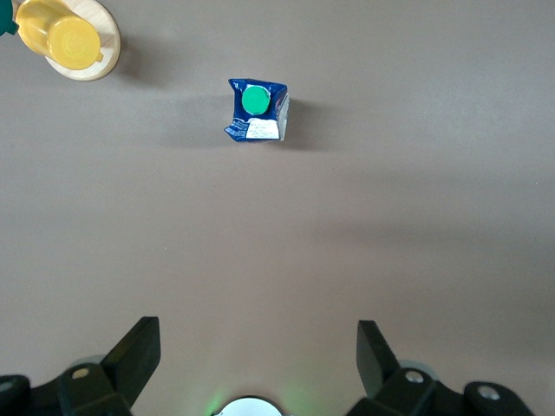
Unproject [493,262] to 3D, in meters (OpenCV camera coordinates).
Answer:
(0.407, 0.096, 0.635)

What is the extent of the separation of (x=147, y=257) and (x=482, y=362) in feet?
2.326

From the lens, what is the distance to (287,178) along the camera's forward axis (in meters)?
0.607

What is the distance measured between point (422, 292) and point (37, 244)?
2.475 ft

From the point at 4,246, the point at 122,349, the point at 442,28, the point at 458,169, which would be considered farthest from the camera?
the point at 4,246

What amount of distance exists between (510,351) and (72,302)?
2.931 ft

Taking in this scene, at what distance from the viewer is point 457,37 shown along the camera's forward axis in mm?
547

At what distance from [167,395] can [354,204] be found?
56.9cm

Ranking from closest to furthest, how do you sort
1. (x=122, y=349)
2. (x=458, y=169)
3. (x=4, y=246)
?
1. (x=122, y=349)
2. (x=458, y=169)
3. (x=4, y=246)

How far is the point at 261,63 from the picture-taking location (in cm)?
56.3

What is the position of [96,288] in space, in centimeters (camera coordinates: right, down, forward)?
(-36.6, 15.2, 66.5)

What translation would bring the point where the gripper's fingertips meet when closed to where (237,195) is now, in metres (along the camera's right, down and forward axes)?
(-0.068, -0.092, 0.452)

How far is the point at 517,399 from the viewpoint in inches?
3.68

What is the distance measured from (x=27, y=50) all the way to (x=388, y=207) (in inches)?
26.88

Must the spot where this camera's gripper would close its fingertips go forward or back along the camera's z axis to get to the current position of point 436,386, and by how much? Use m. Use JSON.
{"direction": "back", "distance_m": 0.064}

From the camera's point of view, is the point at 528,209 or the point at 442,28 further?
the point at 528,209

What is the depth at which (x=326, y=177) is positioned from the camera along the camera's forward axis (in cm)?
60.5

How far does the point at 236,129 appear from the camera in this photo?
0.402 metres

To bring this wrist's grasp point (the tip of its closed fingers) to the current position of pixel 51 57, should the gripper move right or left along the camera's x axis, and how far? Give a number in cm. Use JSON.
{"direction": "left", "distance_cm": 28.3}

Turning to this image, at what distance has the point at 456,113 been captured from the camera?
57.5 cm

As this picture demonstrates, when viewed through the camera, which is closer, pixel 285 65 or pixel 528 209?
pixel 285 65

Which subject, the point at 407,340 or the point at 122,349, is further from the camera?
the point at 407,340

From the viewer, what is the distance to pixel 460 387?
700 millimetres

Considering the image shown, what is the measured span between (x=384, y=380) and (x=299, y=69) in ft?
1.772

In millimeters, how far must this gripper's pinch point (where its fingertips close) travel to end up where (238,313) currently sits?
531

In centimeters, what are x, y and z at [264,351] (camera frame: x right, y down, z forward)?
(-3.3, 28.8, 69.0)

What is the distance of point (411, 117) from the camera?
1.896 feet
